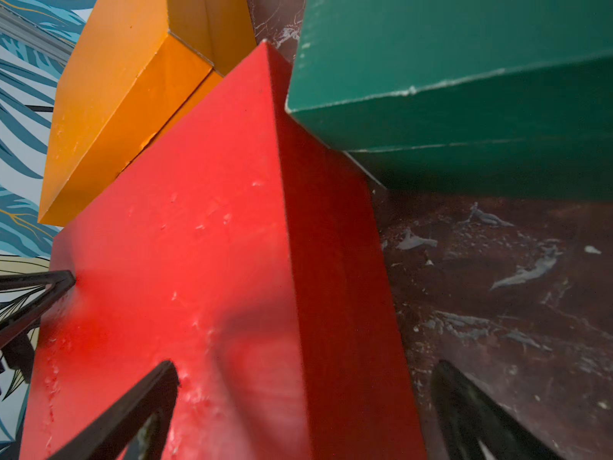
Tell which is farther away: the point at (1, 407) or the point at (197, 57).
The point at (1, 407)
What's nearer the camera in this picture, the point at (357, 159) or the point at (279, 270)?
The point at (279, 270)
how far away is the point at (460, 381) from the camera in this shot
8 cm
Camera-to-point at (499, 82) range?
7 cm
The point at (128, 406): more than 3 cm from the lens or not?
Yes
